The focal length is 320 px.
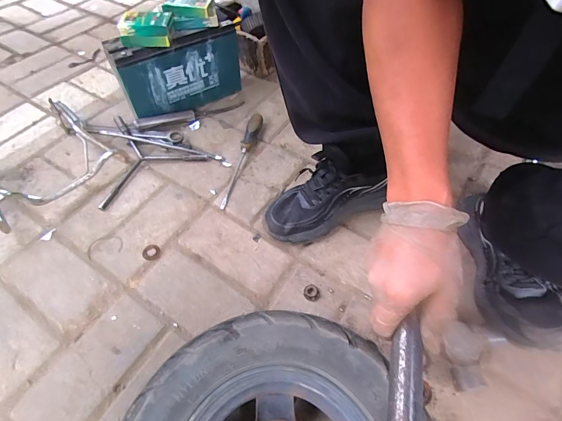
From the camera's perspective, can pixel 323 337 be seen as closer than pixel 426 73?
No

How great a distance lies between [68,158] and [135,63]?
247mm

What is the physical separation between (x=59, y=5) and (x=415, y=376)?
145.4 centimetres

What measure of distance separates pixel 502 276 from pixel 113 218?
24.79 inches

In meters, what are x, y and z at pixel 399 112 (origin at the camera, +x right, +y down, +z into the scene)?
(0.104, -0.086, 0.275)

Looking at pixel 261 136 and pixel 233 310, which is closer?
pixel 233 310

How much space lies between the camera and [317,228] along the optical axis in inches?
20.77

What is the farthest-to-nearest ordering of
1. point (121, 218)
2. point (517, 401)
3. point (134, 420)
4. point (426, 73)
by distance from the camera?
point (121, 218) → point (517, 401) → point (134, 420) → point (426, 73)

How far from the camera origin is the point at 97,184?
62.6 cm

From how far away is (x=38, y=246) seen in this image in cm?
54.1

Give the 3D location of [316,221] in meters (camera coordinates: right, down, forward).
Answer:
(0.058, 0.019, 0.520)

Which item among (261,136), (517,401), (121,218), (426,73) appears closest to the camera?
(426,73)

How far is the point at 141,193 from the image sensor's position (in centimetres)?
60.8

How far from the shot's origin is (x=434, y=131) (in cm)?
26.9

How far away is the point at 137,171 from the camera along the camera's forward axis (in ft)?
2.091

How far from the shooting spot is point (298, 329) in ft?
1.248

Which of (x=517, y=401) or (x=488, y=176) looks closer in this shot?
(x=517, y=401)

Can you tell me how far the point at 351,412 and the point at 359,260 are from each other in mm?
232

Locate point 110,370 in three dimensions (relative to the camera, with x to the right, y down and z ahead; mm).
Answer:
(-232, 218, 433)

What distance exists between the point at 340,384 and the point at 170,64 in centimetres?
64.3

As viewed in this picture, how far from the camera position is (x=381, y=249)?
0.291 metres

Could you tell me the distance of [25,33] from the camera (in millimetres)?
959

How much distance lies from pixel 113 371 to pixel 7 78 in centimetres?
84.0
